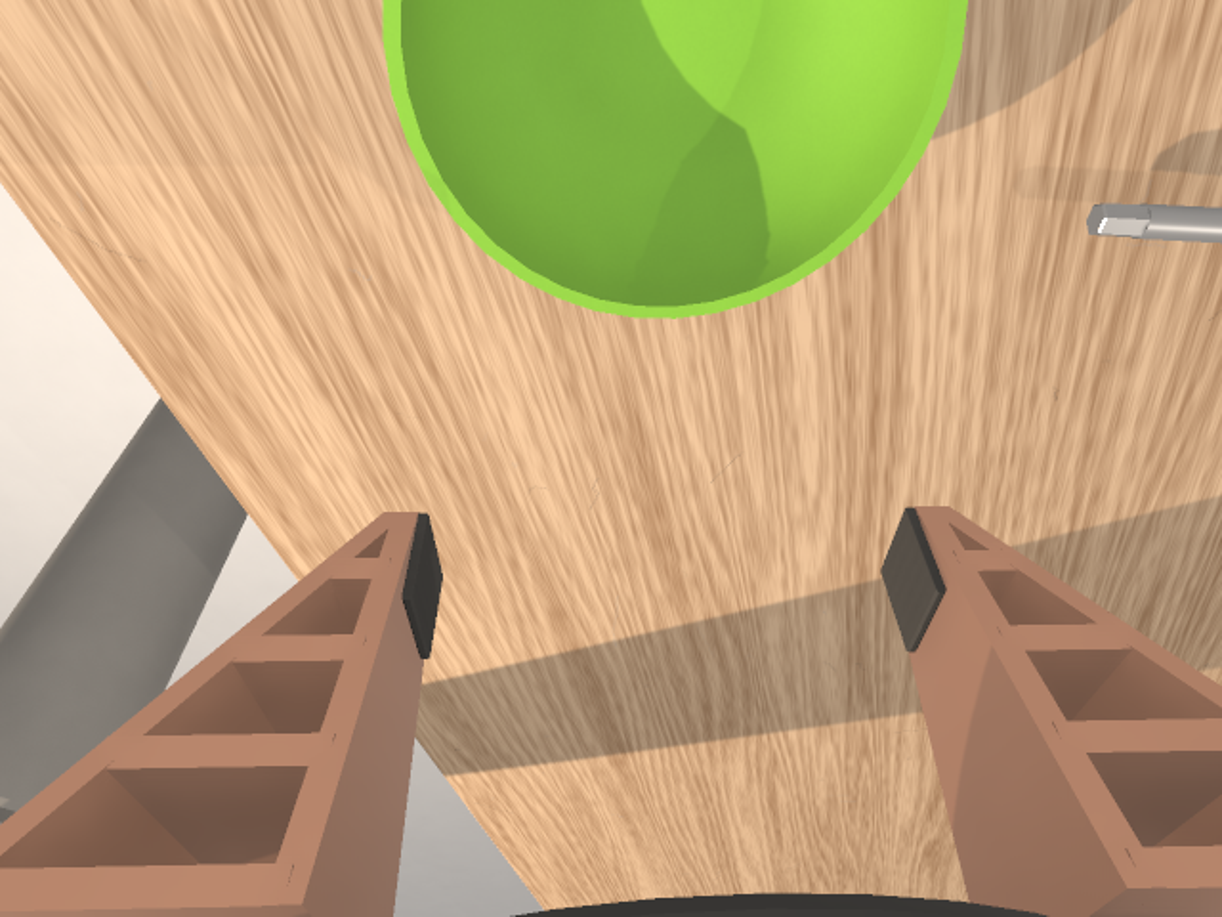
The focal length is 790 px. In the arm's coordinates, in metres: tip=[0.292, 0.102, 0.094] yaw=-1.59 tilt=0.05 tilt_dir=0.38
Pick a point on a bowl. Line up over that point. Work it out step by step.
Bowl: at (669, 134)
Spot straight below the gripper: (647, 284)
Error right in the image ~ 0.005 m
Error up in the image ~ 0.025 m
Image right, in the arm's axes = (cos(yaw), sin(yaw)) = (cos(-1.59), sin(-1.59)) = (-0.019, -1.000)
Image up, in the arm's axes = (-sin(yaw), cos(yaw)) = (1.000, -0.019)
Move = error right * image right + error up * image up = 0.005 * (-0.019, -1.000) + 0.025 * (1.000, -0.019) = (0.025, -0.005) m
Goal = tip + move = (0.292, 0.102) + (0.025, -0.005) = (0.317, 0.097) m
Length of the move = sqrt(0.025**2 + (-0.005)**2) = 0.025 m
Lined up before the move (within 0.02 m)? 0.025 >= 0.02, so no
